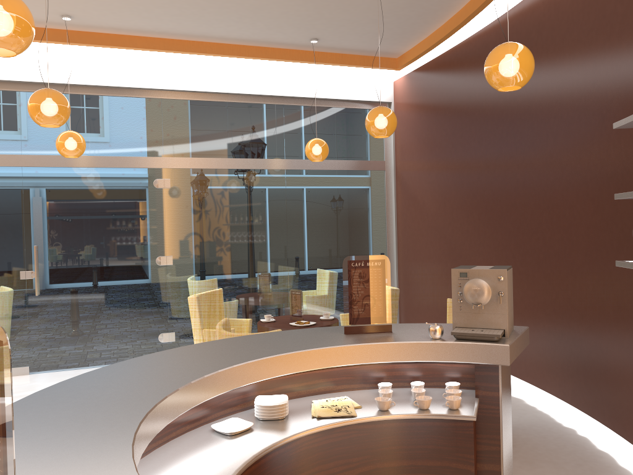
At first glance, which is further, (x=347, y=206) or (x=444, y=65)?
(x=347, y=206)

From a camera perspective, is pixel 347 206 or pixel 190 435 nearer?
pixel 190 435

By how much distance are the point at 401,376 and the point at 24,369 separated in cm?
549

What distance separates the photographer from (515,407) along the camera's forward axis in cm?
496

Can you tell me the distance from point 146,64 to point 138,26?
774 millimetres

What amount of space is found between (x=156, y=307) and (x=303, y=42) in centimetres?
385

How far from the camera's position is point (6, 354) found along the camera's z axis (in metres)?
0.91

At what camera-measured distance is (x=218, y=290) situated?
6186mm

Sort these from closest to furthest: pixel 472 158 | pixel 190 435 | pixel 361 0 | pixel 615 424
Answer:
pixel 190 435 < pixel 615 424 < pixel 361 0 < pixel 472 158

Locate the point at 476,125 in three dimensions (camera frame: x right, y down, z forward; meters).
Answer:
(1.80, -1.26, 6.17)

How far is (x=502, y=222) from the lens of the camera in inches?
225

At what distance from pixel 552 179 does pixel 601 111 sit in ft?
2.81

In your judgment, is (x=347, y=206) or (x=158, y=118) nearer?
(x=158, y=118)

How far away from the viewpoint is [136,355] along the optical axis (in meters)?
7.01

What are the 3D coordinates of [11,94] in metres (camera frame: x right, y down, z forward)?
(-3.63, -1.70, 6.52)

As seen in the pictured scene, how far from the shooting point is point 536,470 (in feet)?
12.1

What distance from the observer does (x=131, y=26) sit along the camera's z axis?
6.18 meters

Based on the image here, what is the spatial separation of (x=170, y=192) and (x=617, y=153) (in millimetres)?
5181

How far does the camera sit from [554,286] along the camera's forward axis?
16.0 feet

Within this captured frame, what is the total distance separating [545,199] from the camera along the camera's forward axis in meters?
4.98

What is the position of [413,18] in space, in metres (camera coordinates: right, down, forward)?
(1.09, -2.47, 6.17)

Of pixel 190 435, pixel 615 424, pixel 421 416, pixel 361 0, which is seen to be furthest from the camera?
pixel 361 0

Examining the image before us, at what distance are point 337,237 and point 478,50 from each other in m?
3.14
